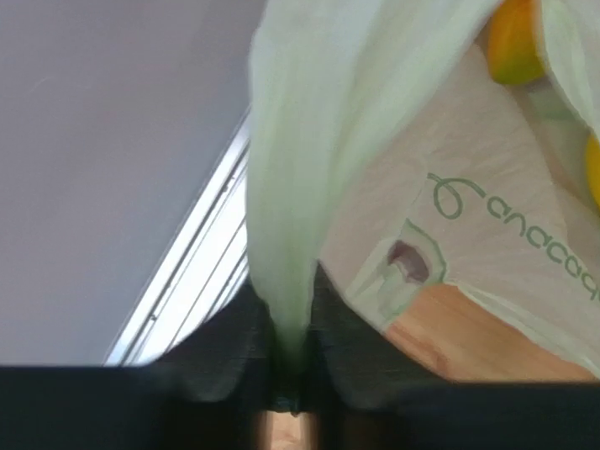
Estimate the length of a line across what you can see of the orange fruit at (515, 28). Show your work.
Real size ≈ 2.3 cm
Opposite edges: (486, 31), (534, 27)
Apparent size = √((534 - 486)² + (31 - 27)²) = 48 px
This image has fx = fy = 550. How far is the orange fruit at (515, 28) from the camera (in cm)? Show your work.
Depth = focal length × real size / apparent size = 550 × 2.3 / 48 = 26.4 cm
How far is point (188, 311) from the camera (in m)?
0.320
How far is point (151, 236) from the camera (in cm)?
32.3
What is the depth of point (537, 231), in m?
0.260
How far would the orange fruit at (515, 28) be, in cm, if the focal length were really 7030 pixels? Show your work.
Depth = focal length × real size / apparent size = 7030 × 2.3 / 48 = 336.9 cm
